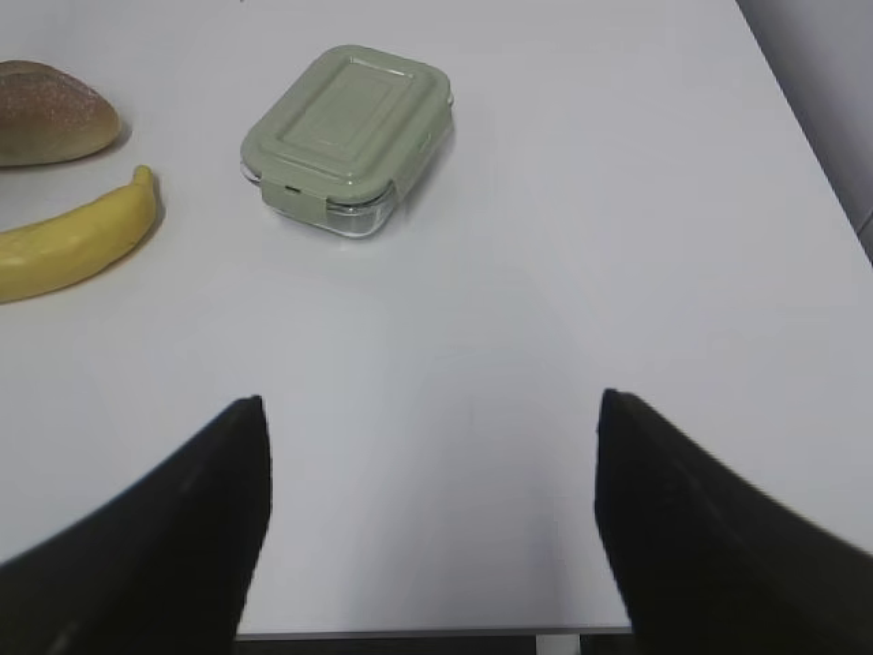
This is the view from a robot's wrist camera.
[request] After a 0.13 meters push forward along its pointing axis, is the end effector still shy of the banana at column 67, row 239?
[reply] yep
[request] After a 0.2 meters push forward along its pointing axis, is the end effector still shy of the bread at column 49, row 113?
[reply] yep
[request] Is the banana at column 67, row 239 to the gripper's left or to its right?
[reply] Hmm, left.
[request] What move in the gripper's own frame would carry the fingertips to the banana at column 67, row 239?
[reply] You'd move 0.211 meters to the left, 0.058 meters down and 0.284 meters forward.
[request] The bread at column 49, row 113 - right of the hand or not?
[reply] nope
